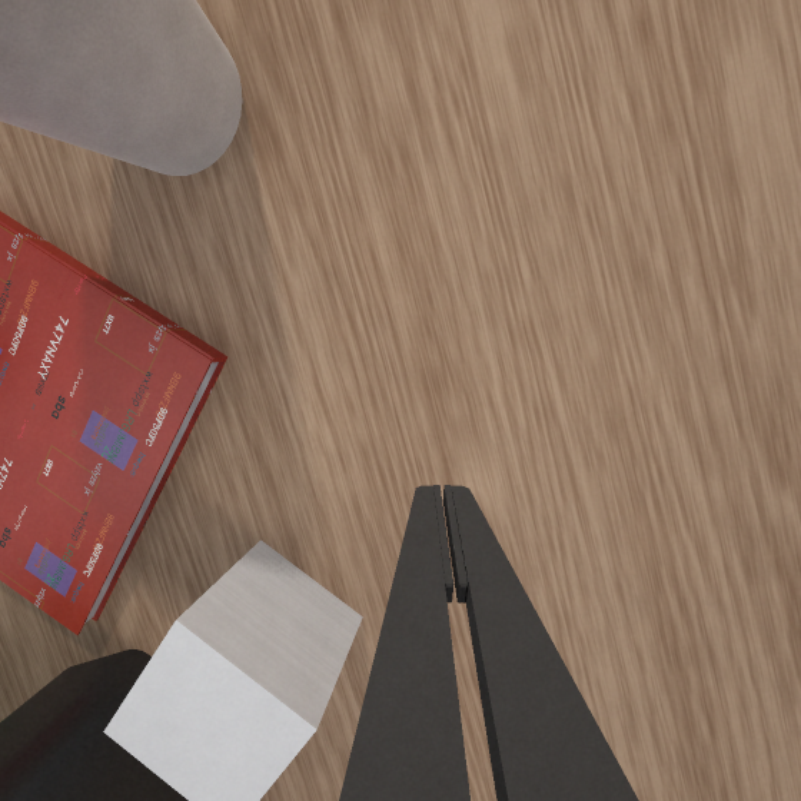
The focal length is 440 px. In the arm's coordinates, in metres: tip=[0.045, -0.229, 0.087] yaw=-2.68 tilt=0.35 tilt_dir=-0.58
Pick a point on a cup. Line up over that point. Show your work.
Cup: at (120, 79)
Where the gripper would land: (455, 430)
Error right in the image: about -0.082 m
Error up in the image: about 0.094 m
Image right, in the arm's axes = (cos(yaw), sin(yaw)) = (cos(-2.68), sin(-2.68)) = (-0.895, -0.445)
Image up, in the arm's axes = (-sin(yaw), cos(yaw)) = (0.445, -0.895)
Move = error right * image right + error up * image up = -0.082 * (-0.895, -0.445) + 0.094 * (0.445, -0.895) = (0.115, -0.048) m
Goal = tip + move = (0.045, -0.229) + (0.115, -0.048) = (0.160, -0.277) m
Distance to move = sqrt(0.115^2 + (-0.048)^2) = 0.125 m
Lined up to begin with (within 0.02 m)? 0.125 >= 0.02, so no
